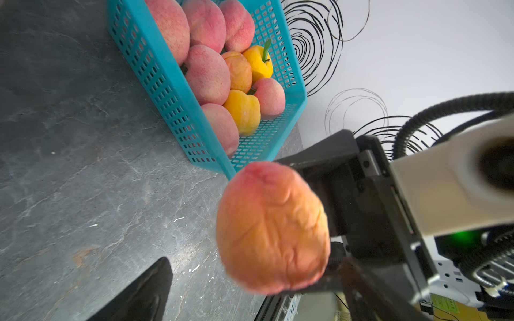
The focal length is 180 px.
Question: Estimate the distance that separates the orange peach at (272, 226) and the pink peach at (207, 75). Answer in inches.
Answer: About 8.3 in

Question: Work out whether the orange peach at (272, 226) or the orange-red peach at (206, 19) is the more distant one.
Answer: The orange-red peach

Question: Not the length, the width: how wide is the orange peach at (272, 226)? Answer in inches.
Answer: About 2.4 in

